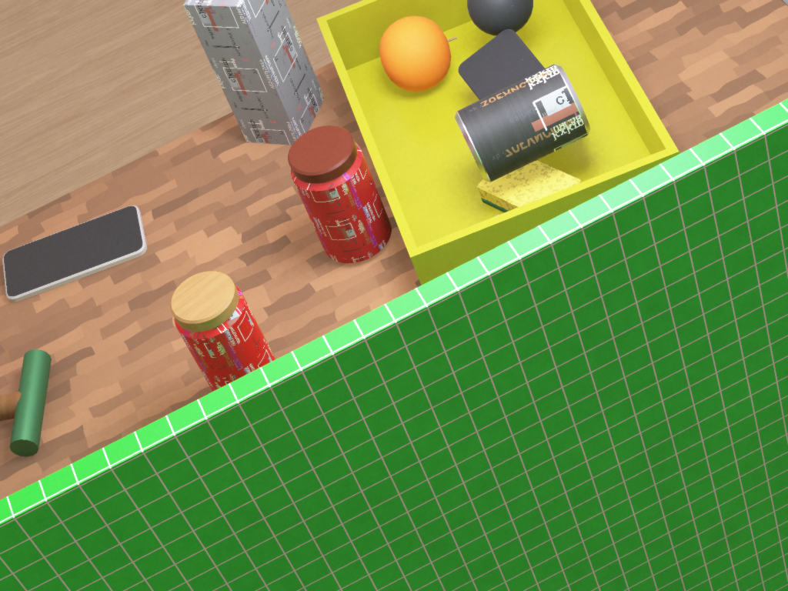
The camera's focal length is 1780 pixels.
The spot at pixel (602, 39) is at a depth of 5.7 feet.
Along the camera's viewing axis, the jar at (218, 328) is 5.1 feet out.
distance from the hammer at (28, 403) to the box at (259, 66) is roughly 1.3 feet
